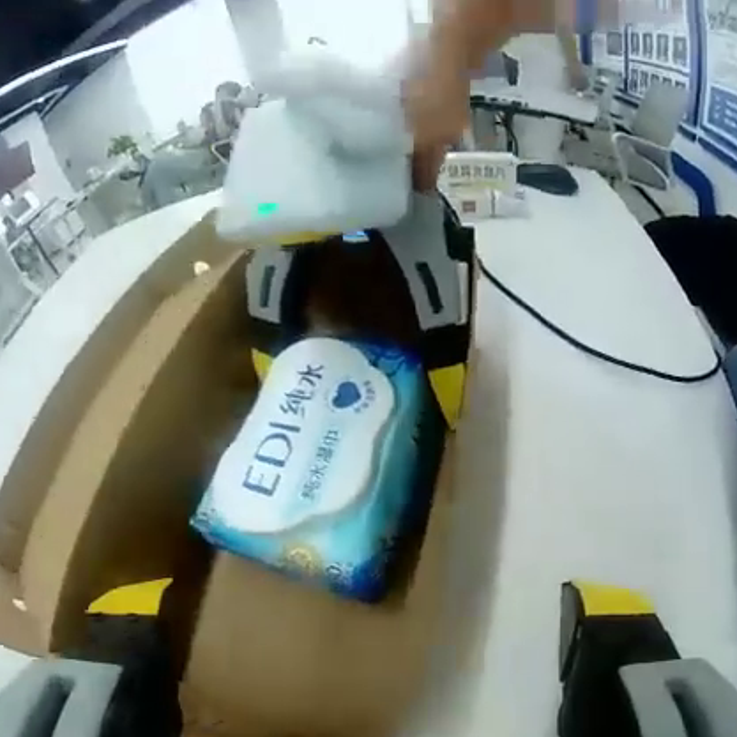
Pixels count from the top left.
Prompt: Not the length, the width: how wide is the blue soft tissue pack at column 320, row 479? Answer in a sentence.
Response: The width across the blue soft tissue pack at column 320, row 479 works out to 10.2 centimetres.

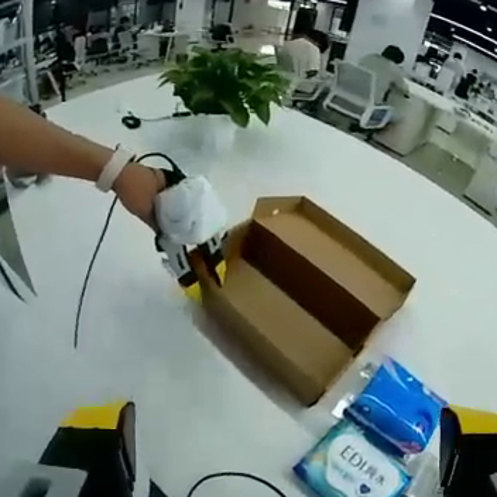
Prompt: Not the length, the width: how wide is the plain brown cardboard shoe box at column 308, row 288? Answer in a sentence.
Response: The width across the plain brown cardboard shoe box at column 308, row 288 works out to 30.1 centimetres.

